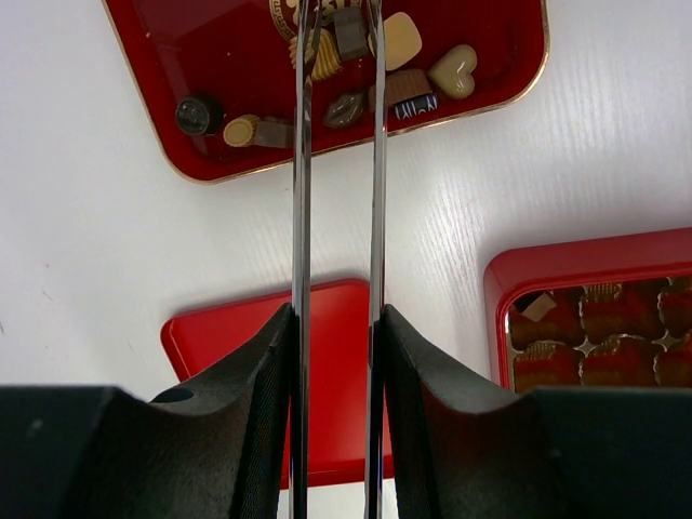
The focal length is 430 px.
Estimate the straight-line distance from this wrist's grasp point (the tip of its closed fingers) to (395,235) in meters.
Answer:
0.15

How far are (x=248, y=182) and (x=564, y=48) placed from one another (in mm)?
212

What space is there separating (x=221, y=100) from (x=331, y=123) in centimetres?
7.7

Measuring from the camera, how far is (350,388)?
343 millimetres

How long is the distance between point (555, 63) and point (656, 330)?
0.544ft

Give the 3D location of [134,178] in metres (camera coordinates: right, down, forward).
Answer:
(-0.155, -0.061, 0.308)

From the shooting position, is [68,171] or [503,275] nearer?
[503,275]

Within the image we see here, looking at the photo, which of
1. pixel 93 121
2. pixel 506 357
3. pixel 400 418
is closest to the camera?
pixel 400 418

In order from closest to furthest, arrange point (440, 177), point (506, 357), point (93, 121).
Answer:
point (506, 357) → point (440, 177) → point (93, 121)

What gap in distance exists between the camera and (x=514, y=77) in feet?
0.79

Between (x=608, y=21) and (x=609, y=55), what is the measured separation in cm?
1.8

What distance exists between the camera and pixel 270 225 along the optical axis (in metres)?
0.30

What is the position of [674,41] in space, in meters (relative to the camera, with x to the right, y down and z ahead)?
(0.179, -0.121, 0.230)

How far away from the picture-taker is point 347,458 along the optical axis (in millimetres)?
372

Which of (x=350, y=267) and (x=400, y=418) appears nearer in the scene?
(x=400, y=418)

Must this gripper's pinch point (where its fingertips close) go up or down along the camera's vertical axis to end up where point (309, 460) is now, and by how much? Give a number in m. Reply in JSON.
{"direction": "down", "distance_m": 0.160}

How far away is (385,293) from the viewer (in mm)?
311

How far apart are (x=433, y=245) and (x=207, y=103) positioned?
17.4cm

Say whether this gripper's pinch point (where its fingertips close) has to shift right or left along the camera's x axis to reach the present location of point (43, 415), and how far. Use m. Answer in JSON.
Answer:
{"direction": "left", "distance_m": 0.020}

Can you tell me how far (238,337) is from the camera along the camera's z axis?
13.48 inches

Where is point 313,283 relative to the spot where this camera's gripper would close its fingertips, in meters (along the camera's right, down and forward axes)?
(-0.022, -0.002, 0.167)

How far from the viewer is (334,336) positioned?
327mm

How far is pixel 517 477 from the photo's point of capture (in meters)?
0.04

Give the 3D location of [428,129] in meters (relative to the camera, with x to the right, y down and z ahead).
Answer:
(0.051, -0.083, 0.265)

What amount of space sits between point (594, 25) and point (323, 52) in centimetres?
15.1

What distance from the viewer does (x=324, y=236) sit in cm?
30.2
